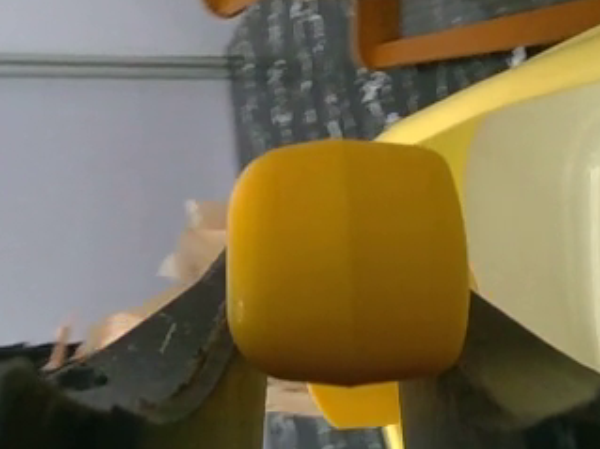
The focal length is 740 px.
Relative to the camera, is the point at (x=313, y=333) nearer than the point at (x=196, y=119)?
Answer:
Yes
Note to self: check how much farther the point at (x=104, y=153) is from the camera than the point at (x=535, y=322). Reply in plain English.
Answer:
The point at (x=104, y=153) is farther by 28.8 inches.
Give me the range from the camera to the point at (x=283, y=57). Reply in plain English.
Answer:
The depth is 36.9 inches.
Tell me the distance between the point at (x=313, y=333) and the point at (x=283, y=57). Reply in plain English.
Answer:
The distance is about 35.0 inches.
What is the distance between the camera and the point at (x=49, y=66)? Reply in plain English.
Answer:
It's roughly 44.8 inches from the lens.
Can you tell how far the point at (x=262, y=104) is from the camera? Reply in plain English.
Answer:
Approximately 40.5 inches.
